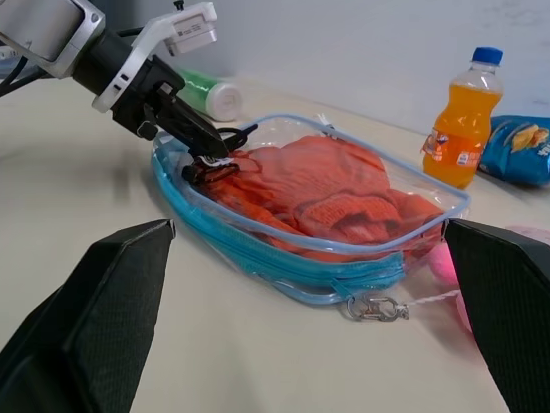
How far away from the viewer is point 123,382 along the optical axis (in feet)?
0.23

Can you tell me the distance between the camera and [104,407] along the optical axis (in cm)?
6.3

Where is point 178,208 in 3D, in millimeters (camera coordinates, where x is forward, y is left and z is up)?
(296, 72, -2)

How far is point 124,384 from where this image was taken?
2.75 inches

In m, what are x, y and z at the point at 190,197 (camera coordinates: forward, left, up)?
(0.304, 0.065, 0.007)

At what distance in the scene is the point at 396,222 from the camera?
0.28 metres

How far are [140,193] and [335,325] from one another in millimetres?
224

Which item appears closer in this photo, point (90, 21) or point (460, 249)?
point (460, 249)

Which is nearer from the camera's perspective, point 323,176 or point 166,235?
point 166,235

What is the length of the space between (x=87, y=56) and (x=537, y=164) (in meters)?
0.50

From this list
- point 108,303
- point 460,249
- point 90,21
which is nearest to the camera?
point 108,303

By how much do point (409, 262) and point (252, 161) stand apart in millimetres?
159

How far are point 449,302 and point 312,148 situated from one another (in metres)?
0.18

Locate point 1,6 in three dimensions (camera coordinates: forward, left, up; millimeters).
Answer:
(251, 174, 127)

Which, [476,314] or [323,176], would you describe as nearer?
[476,314]

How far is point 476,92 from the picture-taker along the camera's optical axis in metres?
0.43

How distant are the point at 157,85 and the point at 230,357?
0.689ft

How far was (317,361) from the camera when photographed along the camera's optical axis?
19.9 centimetres

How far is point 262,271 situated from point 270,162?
0.13 meters

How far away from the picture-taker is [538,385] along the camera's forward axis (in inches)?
2.55

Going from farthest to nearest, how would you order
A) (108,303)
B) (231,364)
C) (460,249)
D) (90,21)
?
(90,21) > (231,364) > (460,249) > (108,303)

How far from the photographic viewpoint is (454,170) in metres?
0.45

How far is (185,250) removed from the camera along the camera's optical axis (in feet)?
0.92
